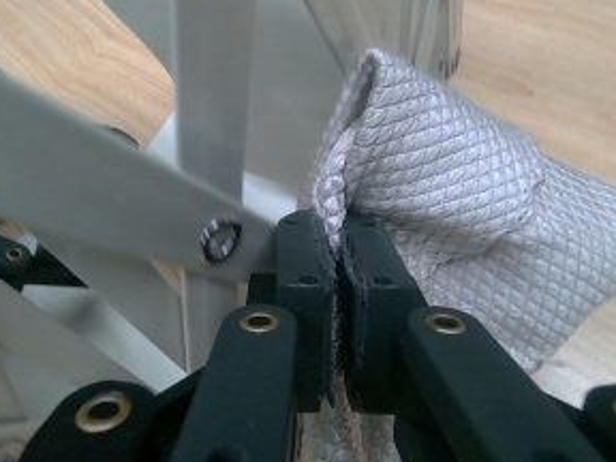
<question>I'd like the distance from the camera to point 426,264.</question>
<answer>5 inches.</answer>
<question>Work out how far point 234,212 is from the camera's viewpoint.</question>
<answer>4 inches.</answer>
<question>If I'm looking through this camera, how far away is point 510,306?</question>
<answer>5 inches.</answer>
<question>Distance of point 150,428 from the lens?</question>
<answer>2 inches.</answer>
